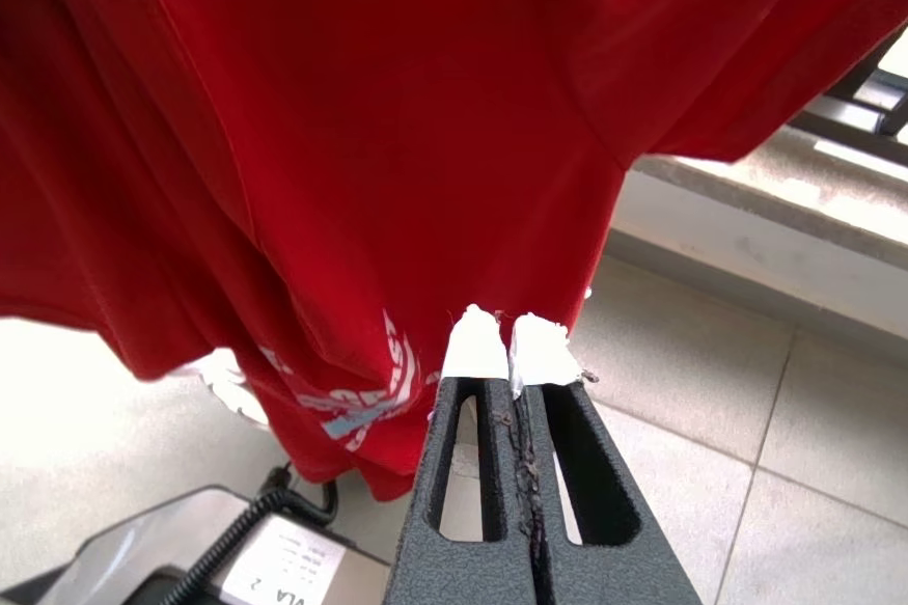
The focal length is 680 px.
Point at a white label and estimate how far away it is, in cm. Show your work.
Pixel: (281, 575)
Endpoints: (240, 554), (325, 593)
Size in the image = √((325 − 240)² + (593 − 554)²) = 94 px
Physical size ≈ 9.8 cm
Depth = focal length × physical size / size in the image = 680 × 9.8 / 94 = 70.9 cm
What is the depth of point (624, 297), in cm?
107.6
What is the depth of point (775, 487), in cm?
97.2
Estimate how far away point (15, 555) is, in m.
0.95
